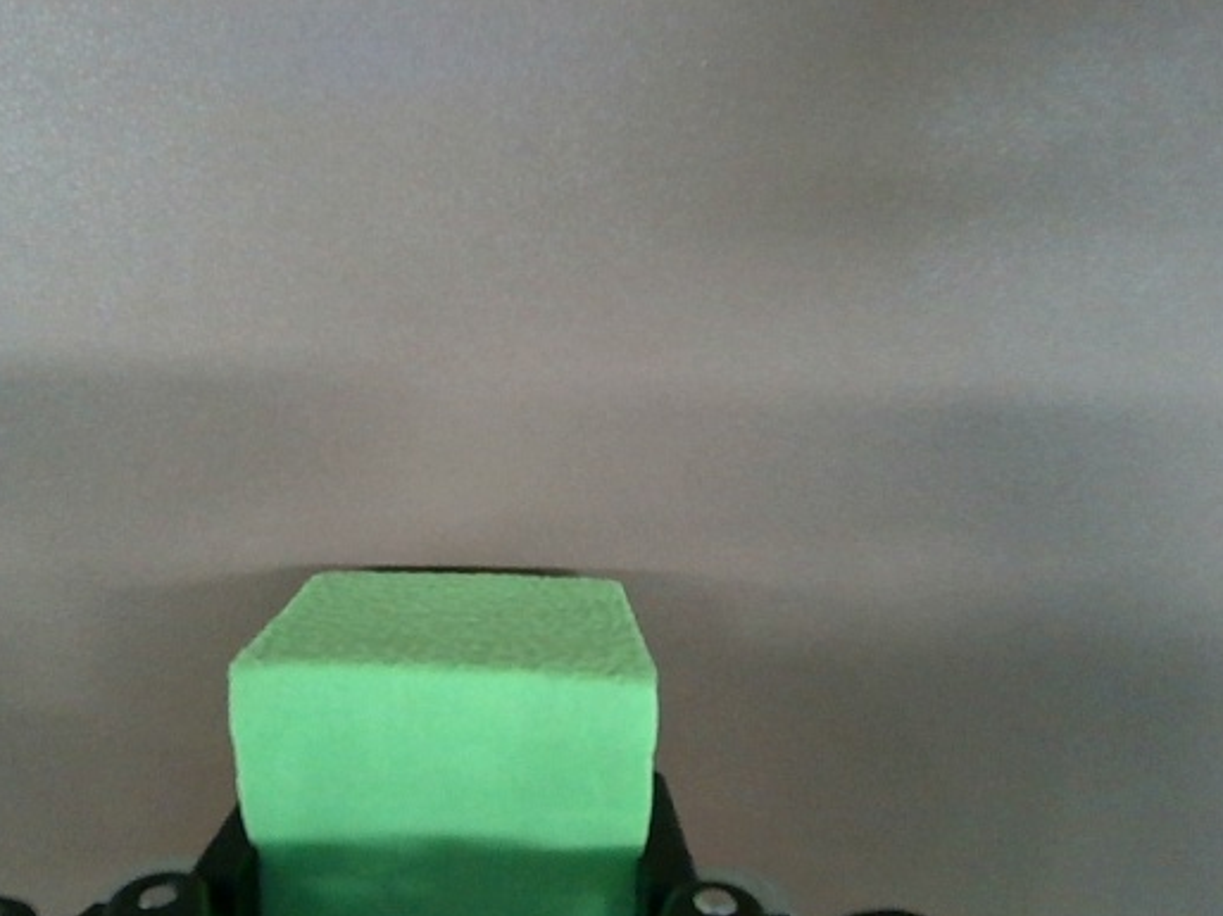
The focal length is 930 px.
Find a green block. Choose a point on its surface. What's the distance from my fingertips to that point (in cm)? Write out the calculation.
Where the fingertips would meet: at (461, 844), depth ≈ 16.4 cm
Green block: at (446, 729), depth ≈ 12.3 cm
Forward = object depth - fingertip depth = 12.3 - 16.4 = -4.1 cm
Right of the fingertips ≈ 0.1 cm
Down from the fingertips ≈ -3.1 cm
Straight-line distance = √(forward² + right² + down²) = √((-4.1)² + 0.1² + (-3.1)²) = 5.1 cm
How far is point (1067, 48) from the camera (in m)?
0.178
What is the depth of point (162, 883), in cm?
11.5
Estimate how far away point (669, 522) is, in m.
0.190
